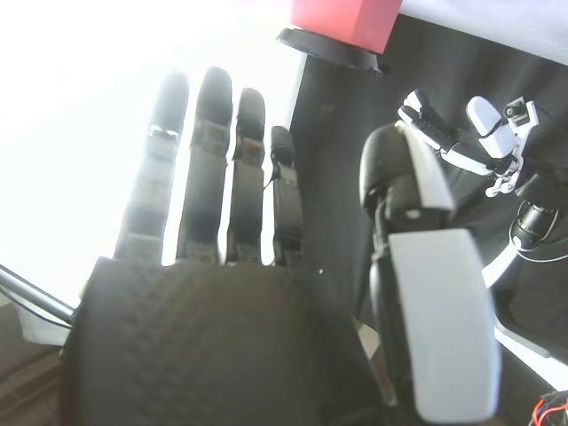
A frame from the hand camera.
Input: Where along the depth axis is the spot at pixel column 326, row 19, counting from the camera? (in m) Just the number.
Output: 0.388
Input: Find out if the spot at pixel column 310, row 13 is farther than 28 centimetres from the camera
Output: Yes
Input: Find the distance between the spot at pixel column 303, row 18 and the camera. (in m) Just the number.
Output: 0.402
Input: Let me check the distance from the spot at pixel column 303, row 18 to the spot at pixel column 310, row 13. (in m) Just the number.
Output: 0.010
